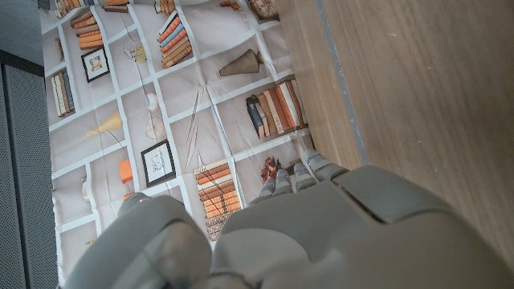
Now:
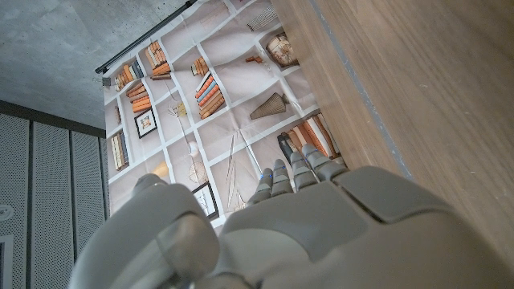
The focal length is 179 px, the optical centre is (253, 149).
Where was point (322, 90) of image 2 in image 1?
[297, 51]
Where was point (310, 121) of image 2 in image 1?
[282, 86]
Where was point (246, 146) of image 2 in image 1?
[212, 105]
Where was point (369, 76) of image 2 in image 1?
[340, 28]
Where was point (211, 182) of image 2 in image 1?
[170, 141]
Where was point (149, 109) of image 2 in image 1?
[101, 48]
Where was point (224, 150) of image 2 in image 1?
[187, 107]
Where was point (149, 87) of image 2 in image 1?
[101, 20]
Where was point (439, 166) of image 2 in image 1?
[390, 135]
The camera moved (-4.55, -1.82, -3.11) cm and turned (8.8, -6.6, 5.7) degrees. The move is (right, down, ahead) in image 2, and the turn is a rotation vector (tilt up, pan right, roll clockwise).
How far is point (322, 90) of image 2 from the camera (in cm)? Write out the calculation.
In image 1: (297, 51)
Lens distortion: small, but non-square pixels can throw off triangulation
Depth ≈ 47.5 cm
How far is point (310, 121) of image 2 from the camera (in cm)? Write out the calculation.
In image 1: (282, 86)
Lens distortion: small, but non-square pixels can throw off triangulation
Depth ≈ 55.7 cm
